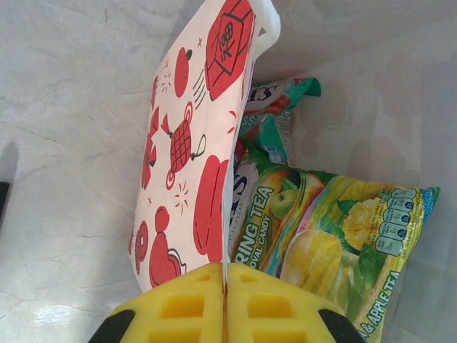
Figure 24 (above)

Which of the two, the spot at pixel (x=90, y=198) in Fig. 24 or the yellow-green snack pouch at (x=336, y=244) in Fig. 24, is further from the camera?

spot at pixel (x=90, y=198) in Fig. 24

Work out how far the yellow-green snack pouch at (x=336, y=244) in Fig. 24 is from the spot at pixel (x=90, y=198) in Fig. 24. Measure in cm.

24.2

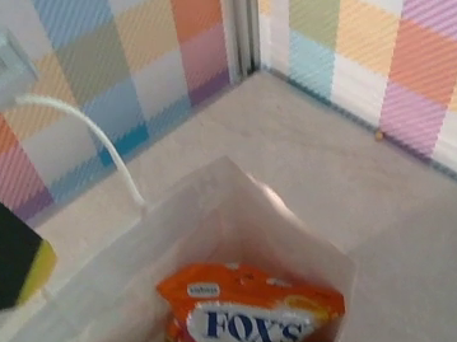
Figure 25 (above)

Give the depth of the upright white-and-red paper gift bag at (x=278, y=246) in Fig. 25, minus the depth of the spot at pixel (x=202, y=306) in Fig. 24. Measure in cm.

28.3

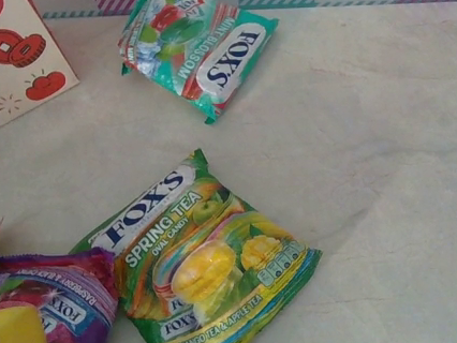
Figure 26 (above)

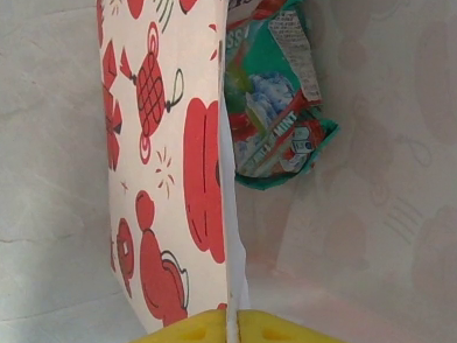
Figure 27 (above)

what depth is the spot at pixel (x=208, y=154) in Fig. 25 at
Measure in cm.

69.9

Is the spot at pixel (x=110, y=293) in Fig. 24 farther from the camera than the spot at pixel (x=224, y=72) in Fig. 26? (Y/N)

N.

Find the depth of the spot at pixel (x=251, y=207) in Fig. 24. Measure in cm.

20.1

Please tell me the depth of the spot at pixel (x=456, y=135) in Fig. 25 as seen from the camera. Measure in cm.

61.4

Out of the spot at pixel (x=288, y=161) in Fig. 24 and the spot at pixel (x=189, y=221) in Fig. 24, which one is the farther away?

spot at pixel (x=288, y=161) in Fig. 24

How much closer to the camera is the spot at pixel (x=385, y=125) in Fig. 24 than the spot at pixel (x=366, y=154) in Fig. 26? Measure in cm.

16.4

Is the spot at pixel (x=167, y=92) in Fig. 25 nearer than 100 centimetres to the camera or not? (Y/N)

Y.

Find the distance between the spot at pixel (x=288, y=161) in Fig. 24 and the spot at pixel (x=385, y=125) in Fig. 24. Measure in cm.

9.4

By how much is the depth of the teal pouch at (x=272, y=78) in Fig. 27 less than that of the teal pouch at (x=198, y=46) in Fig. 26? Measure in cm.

15.8

